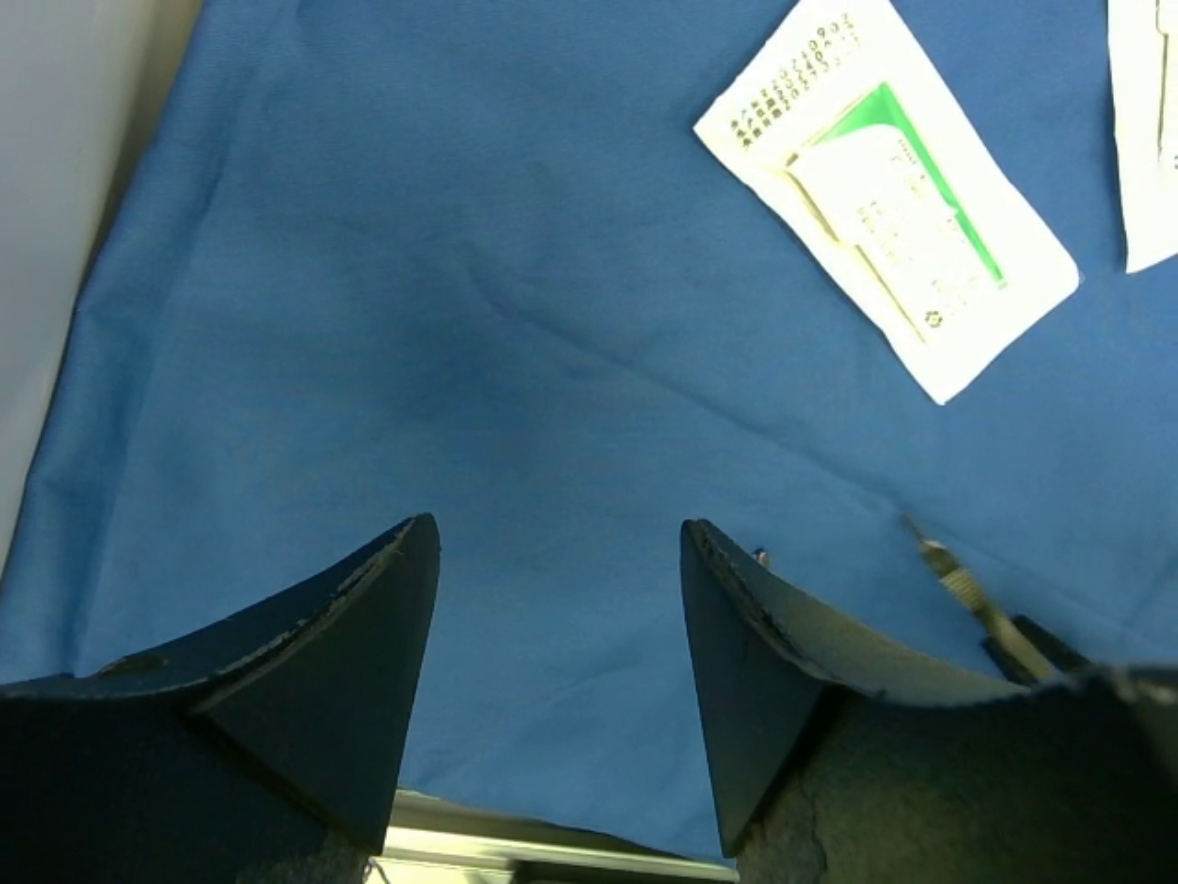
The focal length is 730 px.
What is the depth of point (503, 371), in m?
0.223
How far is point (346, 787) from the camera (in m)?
0.095
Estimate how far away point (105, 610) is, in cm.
20.6
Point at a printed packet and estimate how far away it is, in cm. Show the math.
Location: (884, 194)
Edges: (813, 257), (967, 119)
Apparent size = sqrt((967 - 813)**2 + (257 - 119)**2) = 207 px
Physical size ~ 5.9 cm
Depth = focal length * physical size / apparent size = 730 * 5.9 / 207 = 20.8 cm
